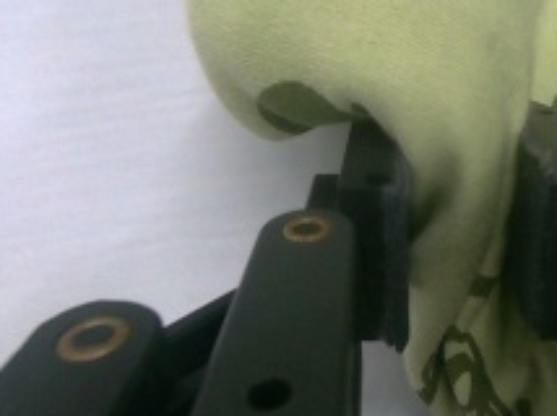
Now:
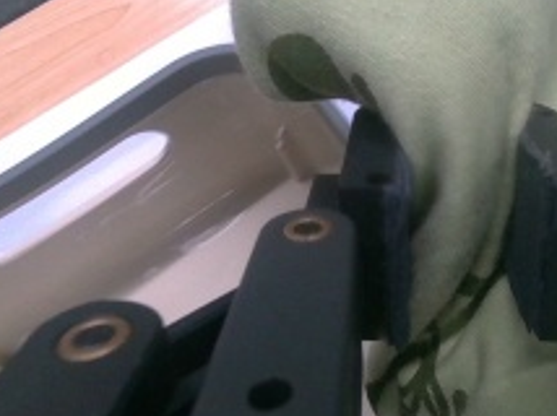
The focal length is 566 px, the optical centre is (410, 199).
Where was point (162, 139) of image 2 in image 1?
out of view
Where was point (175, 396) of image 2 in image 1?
on the gripper
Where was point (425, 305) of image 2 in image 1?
moved
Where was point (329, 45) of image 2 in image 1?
moved
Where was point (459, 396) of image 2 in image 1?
moved
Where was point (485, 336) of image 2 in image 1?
moved
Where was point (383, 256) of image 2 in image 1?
on the gripper
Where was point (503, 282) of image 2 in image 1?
moved
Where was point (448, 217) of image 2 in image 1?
moved
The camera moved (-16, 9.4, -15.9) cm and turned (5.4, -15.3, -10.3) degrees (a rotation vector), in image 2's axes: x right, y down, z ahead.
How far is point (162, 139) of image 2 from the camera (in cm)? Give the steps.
Same point in image 1: out of view, so can't triangulate
Estimated depth ≈ 22.1 cm
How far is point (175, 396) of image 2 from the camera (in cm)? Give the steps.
Same point in image 1: it moves with the camera, so can't triangulate
Estimated depth ≈ 6.7 cm
